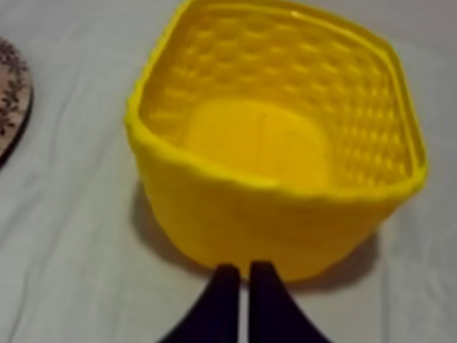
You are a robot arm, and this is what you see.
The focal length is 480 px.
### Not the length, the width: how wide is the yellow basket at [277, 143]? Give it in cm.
17.0 cm

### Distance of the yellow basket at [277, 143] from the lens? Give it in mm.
417 mm

